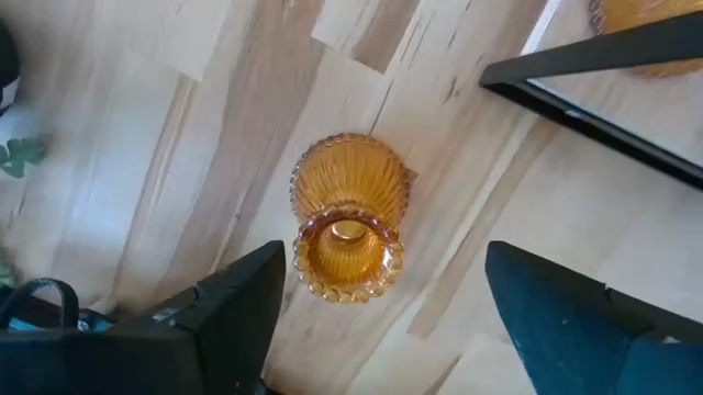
Along the tool axis, the amber candle stick holder at (357, 157) sits beyond the tool tip by 91 mm.
The in-plane displacement between the gripper axis and the amber candle stick holder at (357, 157) amounts to 9 mm to the left and 12 mm up.
